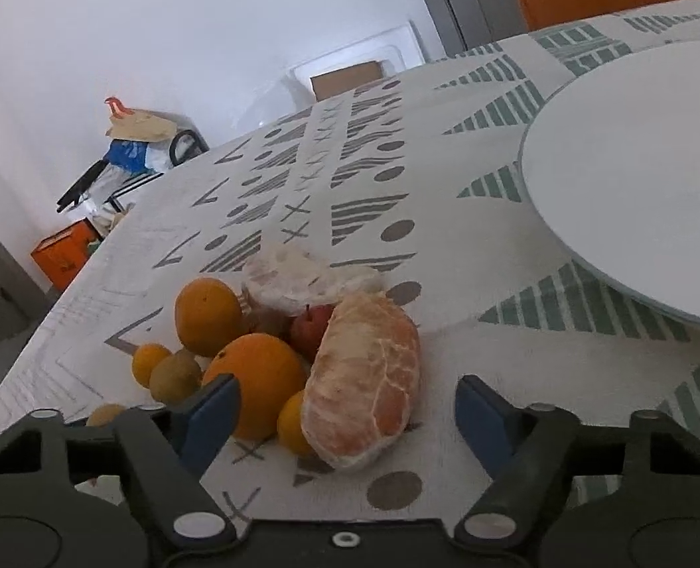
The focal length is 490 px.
- Quick one: depth of the plate at 664,199? Tell me briefly.
- Somewhere near 0.18m.
- Which sits in front relative to the camera, the spot at pixel 397,432 or the spot at pixel 261,5? Tell me briefly.
- Closer: the spot at pixel 397,432
- In this photo, does the peeled citrus at 365,378 lie less than 0.071m from the point the shot was taken from? Reply YES or NO.
- NO.
- At what distance from the camera does the spot at pixel 562,266 appear? Tell me briefly.
- 0.19m or so.
- Which object has the greater depth, the spot at pixel 434,248 or the spot at pixel 249,161? Tell me briefly.
- The spot at pixel 249,161 is farther.
- How far back from the lens is the spot at pixel 162,90? Tell me briefly.
- 1.73m.
- How far away from the viewer does the spot at pixel 187,297 sit? Tell me briefly.
- 0.24m.
- What is the true 3D distance from the peeled citrus at 365,378 to the spot at pixel 162,90? Tell me briefly.
- I get 1.90m.
